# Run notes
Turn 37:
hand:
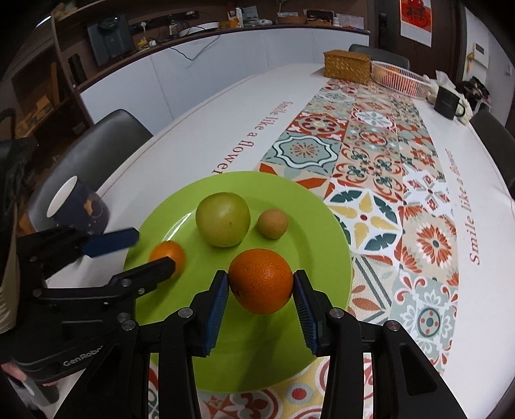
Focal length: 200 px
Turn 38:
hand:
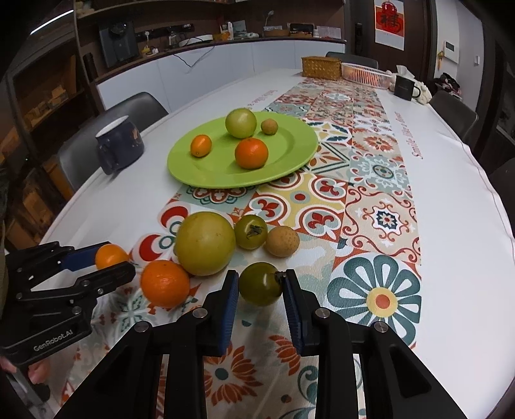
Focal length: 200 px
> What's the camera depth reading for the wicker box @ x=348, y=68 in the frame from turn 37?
About 459 mm.
